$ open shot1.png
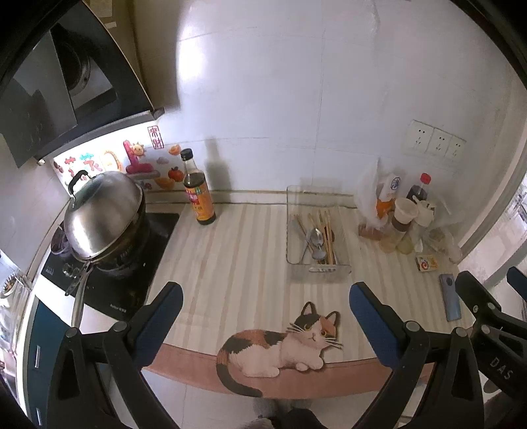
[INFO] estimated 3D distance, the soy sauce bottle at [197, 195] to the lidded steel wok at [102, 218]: 25.6 centimeters
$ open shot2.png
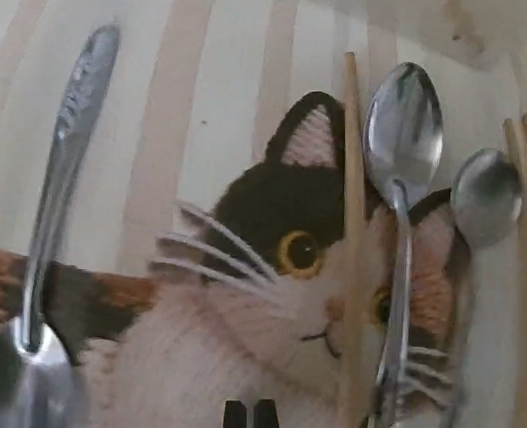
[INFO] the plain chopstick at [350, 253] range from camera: 16.4 centimeters
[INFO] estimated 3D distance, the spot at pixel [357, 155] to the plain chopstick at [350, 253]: 4.4 centimeters
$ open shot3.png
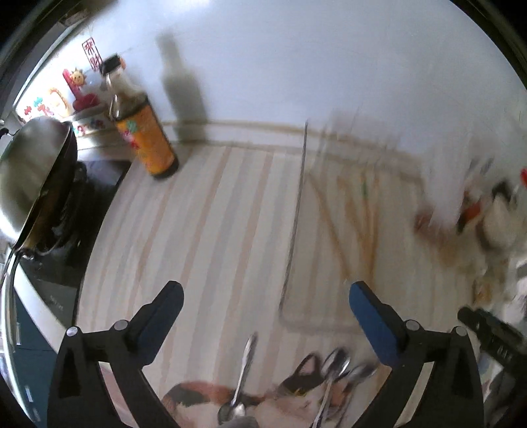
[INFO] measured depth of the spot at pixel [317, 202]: 31.1 centimeters
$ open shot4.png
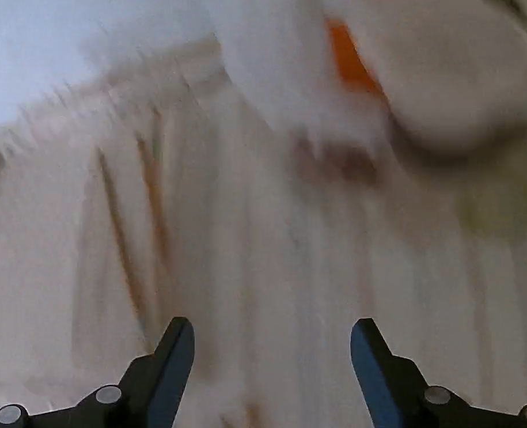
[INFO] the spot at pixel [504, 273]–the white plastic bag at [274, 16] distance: 21.4 centimeters
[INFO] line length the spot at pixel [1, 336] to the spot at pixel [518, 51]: 45.1 centimeters
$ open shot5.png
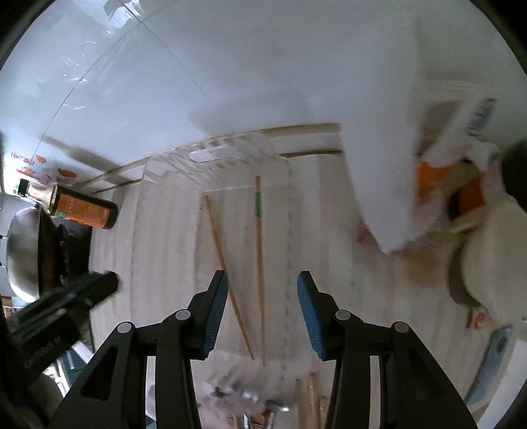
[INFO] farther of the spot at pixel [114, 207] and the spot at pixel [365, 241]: the spot at pixel [114, 207]
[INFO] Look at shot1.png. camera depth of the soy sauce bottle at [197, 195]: 50.8 centimeters
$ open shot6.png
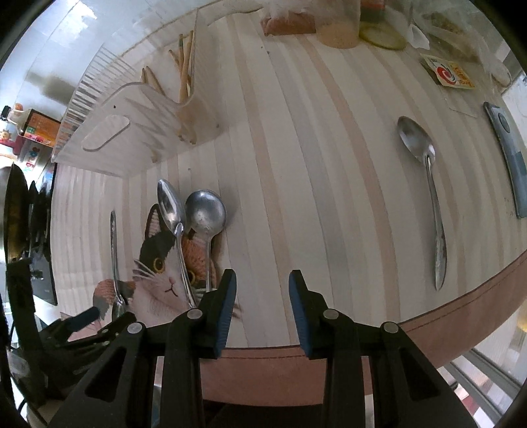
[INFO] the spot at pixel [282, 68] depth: 19.4 centimeters
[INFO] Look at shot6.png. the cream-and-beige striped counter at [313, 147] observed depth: 17.9 centimeters
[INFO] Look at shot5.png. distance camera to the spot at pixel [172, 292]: 26.3 centimeters
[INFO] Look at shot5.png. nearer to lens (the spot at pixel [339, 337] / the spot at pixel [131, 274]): the spot at pixel [339, 337]
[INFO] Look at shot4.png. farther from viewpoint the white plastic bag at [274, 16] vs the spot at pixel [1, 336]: the spot at pixel [1, 336]
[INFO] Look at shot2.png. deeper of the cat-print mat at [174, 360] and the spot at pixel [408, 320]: the spot at pixel [408, 320]
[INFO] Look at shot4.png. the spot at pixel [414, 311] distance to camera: 20.7 centimeters
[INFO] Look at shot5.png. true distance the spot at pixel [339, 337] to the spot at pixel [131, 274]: 34.0 centimeters
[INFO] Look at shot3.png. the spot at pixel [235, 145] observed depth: 36.2 centimeters
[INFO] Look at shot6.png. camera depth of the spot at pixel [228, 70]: 20.7 centimeters
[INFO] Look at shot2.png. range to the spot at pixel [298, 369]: 14.8 centimeters
